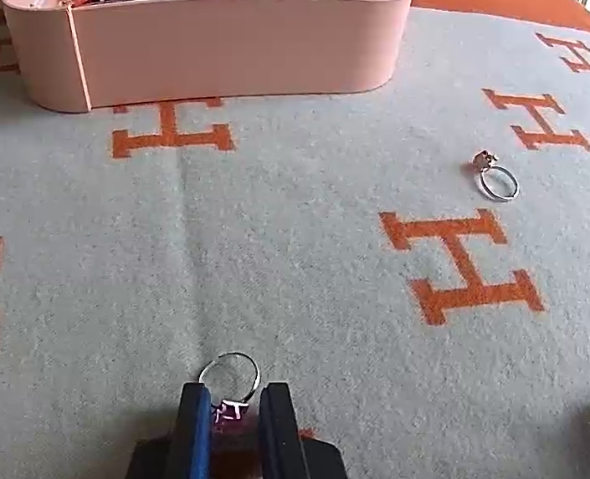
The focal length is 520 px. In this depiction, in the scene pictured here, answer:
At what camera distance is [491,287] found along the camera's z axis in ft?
0.53

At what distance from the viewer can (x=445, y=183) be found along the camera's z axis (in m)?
0.19

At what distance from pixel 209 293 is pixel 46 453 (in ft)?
0.21

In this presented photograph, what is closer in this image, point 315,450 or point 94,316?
point 315,450

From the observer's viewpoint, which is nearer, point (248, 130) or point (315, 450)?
point (315, 450)

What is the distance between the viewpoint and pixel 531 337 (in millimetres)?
150

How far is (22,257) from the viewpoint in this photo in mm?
148

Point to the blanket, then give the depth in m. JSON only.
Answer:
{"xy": [60, 224], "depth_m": 0.158}

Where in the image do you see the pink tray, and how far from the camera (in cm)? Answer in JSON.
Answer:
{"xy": [219, 57], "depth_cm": 19.3}

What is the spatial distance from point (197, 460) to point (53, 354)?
0.216 ft

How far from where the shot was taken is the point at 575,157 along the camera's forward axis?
0.21 meters

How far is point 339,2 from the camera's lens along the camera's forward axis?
182 mm

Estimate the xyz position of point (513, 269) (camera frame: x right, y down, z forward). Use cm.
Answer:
(7.6, 0.9, 16.7)

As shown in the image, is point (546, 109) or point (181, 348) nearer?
point (181, 348)

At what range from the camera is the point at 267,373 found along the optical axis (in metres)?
0.13

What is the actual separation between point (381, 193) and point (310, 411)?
8.5 centimetres

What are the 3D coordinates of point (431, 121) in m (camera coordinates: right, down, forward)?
(0.060, -0.051, 0.213)

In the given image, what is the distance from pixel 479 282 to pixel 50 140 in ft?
0.55

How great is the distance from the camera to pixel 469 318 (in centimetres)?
15.3
